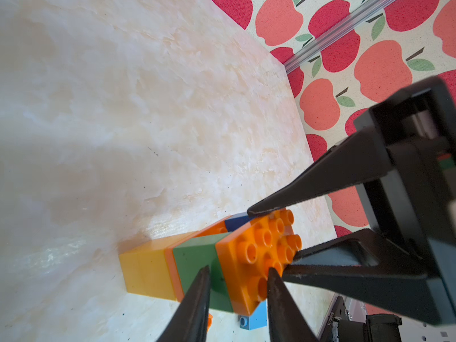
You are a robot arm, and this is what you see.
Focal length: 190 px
[request] What left-right and up-down translation of the end effector aligns it with the green brick @ [195, 254], leaving depth alone, in inches? Round it.
[reply] left by 1 inch and up by 0 inches
[request] what sideways move puts the gripper in line with the yellow brick @ [143, 264], in inches? Round it.
[reply] left by 3 inches
[request] For alignment with the top orange slab @ [261, 246], would you move the gripper left or right?
[reply] right
